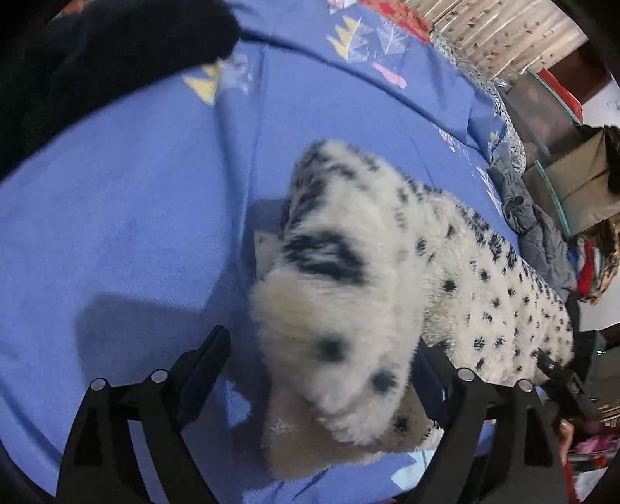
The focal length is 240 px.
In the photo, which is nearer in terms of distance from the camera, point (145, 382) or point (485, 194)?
point (145, 382)

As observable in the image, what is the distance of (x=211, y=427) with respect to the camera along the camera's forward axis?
102mm

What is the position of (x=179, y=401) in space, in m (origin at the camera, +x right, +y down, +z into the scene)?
(-0.043, 0.044, 0.060)

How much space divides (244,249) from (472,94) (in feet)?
2.248

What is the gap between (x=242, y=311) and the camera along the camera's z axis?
13.4 cm

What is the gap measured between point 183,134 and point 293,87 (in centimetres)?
16.3

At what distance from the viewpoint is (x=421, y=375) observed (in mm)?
81

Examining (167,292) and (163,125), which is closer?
(167,292)

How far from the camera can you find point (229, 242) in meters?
0.144

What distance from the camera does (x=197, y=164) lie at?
0.504 ft

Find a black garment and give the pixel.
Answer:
(97, 50)

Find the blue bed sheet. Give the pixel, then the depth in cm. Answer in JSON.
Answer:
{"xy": [116, 216], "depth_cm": 11.8}

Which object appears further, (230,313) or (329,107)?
(329,107)

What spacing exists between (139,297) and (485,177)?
66.7 cm

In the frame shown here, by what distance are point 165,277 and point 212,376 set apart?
0.229ft

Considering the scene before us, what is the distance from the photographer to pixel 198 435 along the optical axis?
0.318 ft

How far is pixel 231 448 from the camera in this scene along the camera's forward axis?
0.333 ft

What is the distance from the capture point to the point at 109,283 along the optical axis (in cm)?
10.6

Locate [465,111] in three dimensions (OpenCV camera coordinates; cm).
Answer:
(38.4, -38.1, 41.0)
